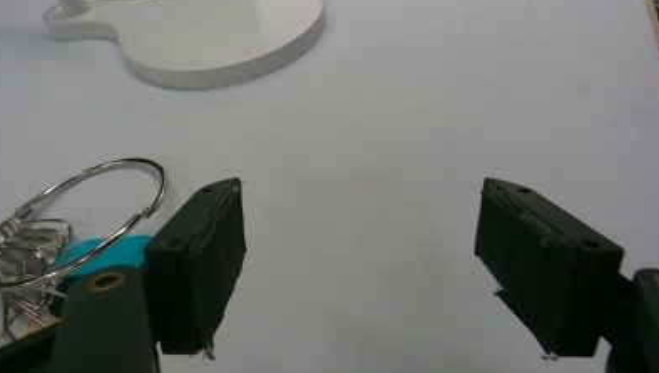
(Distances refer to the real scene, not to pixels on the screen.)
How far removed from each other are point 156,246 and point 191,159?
159mm

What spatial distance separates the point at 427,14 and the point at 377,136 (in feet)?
0.480

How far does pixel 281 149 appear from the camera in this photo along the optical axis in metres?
0.216

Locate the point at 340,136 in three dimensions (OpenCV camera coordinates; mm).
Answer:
(7, -30, 219)

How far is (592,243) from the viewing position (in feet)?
0.214

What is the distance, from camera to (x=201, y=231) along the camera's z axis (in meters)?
0.075

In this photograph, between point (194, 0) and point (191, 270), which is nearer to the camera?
point (191, 270)

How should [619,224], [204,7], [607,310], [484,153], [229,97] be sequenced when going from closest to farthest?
[607,310]
[619,224]
[484,153]
[229,97]
[204,7]

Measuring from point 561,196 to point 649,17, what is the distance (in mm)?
197

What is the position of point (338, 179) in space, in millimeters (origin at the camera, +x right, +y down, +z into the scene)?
(5, -4, 199)

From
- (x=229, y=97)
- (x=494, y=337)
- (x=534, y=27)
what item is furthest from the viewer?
(x=534, y=27)

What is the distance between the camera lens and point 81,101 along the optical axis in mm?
262

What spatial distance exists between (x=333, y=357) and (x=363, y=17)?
261mm

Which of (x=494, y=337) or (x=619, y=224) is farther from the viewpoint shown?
(x=619, y=224)

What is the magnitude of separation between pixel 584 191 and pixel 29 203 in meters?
0.296

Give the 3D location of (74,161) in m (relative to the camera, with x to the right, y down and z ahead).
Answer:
(-0.159, -0.016, 0.224)

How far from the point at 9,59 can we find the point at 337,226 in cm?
33.1

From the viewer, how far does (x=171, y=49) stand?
10.66 inches

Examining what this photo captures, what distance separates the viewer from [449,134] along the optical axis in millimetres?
212

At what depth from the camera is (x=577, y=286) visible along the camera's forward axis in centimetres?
6.4

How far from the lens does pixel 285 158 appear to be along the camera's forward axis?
212 millimetres

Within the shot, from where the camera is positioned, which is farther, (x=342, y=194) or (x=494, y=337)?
(x=342, y=194)

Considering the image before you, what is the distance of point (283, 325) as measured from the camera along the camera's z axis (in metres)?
0.155
